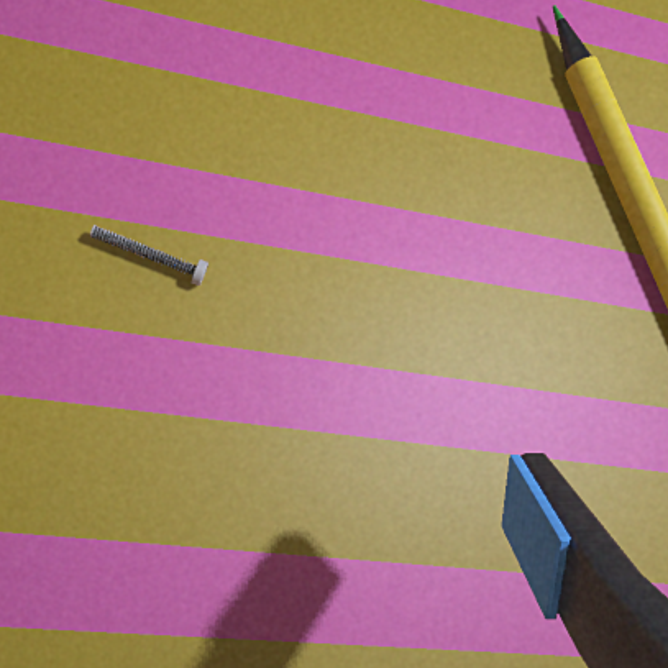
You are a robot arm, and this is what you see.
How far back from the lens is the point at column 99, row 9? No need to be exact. 16 cm
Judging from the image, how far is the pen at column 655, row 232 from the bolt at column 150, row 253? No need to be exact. 13 cm
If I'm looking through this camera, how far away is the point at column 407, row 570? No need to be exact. 14 cm
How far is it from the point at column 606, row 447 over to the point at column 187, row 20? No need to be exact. 15 cm
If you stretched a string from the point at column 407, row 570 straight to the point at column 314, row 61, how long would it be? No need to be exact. 13 cm
